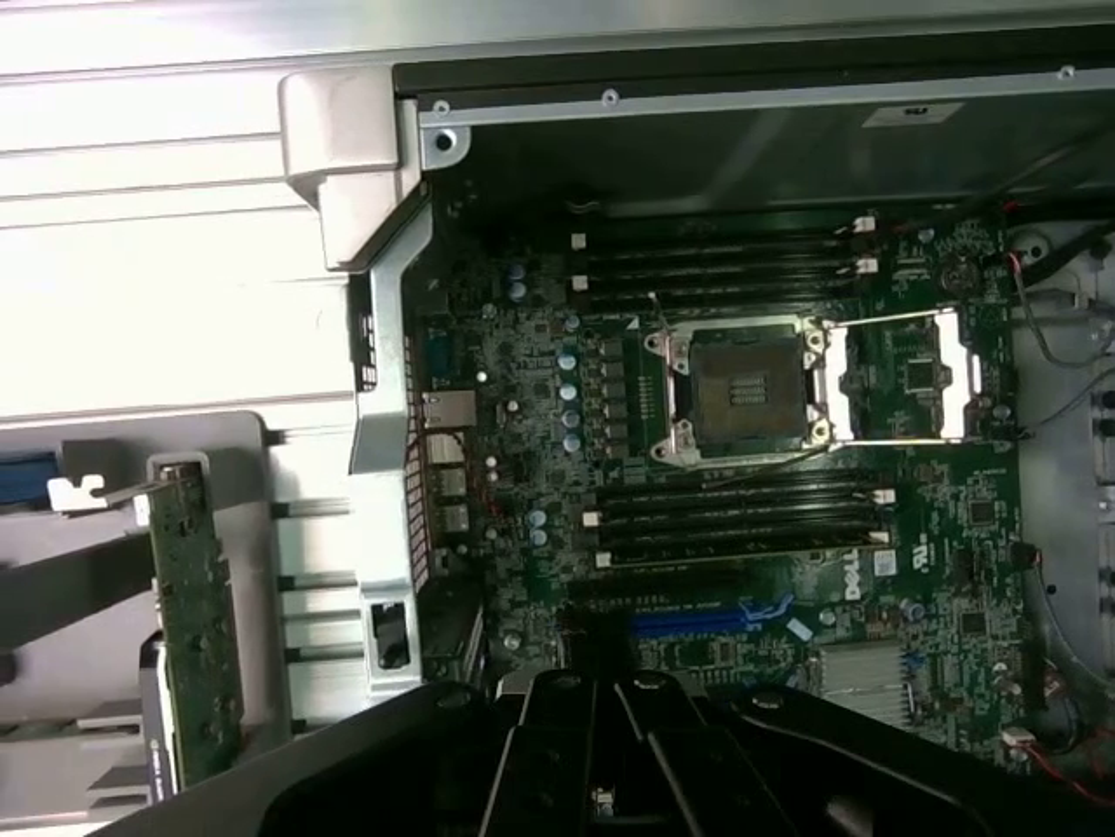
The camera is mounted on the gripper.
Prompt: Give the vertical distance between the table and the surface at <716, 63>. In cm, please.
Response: 16.5 cm

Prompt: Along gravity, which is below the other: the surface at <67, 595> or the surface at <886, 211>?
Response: The surface at <886, 211>

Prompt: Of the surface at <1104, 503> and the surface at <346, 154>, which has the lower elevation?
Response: The surface at <1104, 503>

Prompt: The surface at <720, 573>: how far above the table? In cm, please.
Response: 1.5 cm

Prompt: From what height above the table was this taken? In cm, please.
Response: 36.7 cm

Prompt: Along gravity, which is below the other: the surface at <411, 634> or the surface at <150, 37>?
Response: The surface at <150, 37>

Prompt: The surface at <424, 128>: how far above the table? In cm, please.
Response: 16.4 cm

